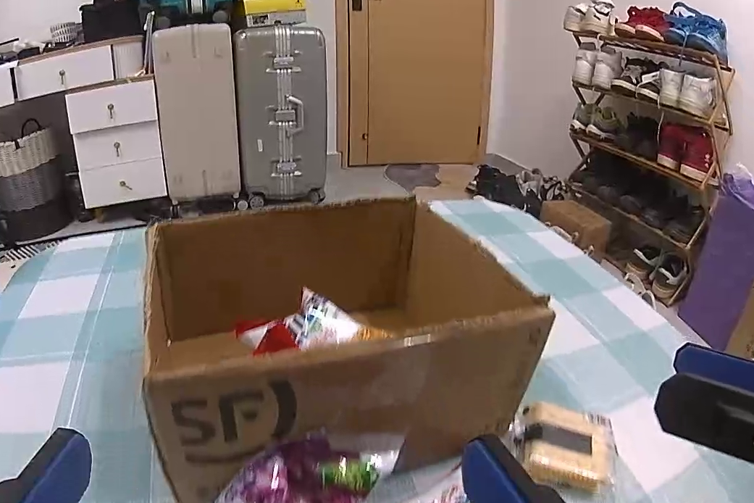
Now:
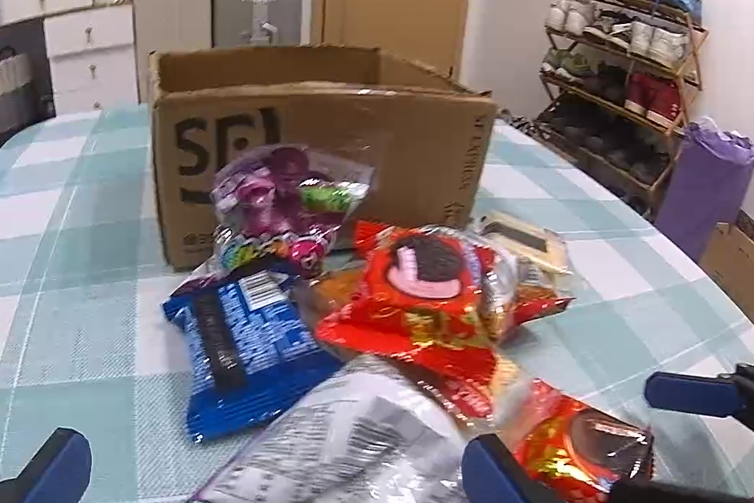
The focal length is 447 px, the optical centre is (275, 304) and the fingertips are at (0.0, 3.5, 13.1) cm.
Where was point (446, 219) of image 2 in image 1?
[483, 432]
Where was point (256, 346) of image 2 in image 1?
out of view
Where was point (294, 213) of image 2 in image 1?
[312, 492]
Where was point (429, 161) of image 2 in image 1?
[472, 390]
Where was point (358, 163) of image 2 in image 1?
[387, 432]
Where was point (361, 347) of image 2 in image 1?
out of view
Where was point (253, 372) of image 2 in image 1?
out of view
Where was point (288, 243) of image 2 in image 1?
out of view
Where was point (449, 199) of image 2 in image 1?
[490, 417]
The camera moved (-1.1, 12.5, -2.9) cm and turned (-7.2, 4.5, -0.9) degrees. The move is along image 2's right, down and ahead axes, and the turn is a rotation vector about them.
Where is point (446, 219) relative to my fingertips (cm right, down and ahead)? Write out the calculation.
Match in image 1: (483, 432)
Lens distortion: too large to triangulate
Depth: about 33.3 cm
Right of the camera: about 13.7 cm
Down from the camera: about -6.8 cm
From the fingertips = (right, down, depth) - fingertips = (13.7, -6.8, 33.3) - (0.0, 3.5, 13.1) = (13.7, -10.3, 20.2) cm
Is that point where the fingertips would close? no
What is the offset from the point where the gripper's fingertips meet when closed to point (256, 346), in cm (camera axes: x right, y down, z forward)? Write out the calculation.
Match in image 1: out of view, so can't triangulate
Depth: about 21.4 cm
Right of the camera = (x - centre x) * depth / focal length = (256 - 275) * 21.4 / 447 = -0.9 cm
Down from the camera = (y - centre y) * depth / focal length = (346 - 304) * 21.4 / 447 = 2.0 cm
From the fingertips = (right, down, depth) - fingertips = (-0.9, 2.0, 21.4) - (0.0, 3.5, 13.1) = (-0.9, -1.5, 8.3) cm
Is that point where the fingertips would close? no
